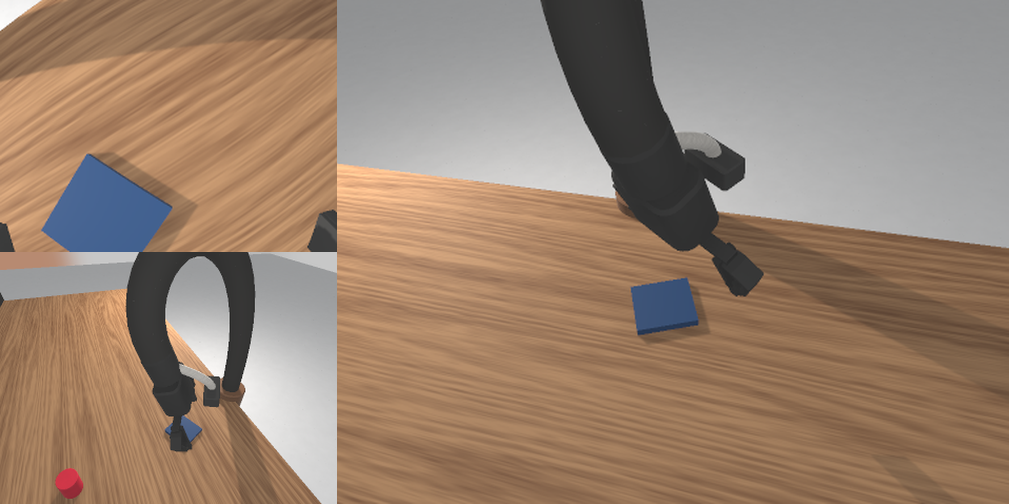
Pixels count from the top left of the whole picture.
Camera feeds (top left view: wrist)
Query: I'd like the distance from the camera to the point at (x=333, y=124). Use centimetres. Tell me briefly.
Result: Relative to the camera, the point at (x=333, y=124) sits at a depth of 18.1 centimetres.
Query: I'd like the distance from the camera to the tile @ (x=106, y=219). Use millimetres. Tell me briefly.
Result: The tile @ (x=106, y=219) appears at a camera distance of 164 millimetres.
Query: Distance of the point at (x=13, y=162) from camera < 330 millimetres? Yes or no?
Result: Yes
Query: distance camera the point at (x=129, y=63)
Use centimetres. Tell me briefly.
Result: Looking through the camera, the point at (x=129, y=63) is about 18.5 centimetres away.
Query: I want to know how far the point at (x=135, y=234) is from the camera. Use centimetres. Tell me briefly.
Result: The point at (x=135, y=234) is at a depth of 16.3 centimetres.
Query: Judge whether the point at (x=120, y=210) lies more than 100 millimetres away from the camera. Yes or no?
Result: Yes
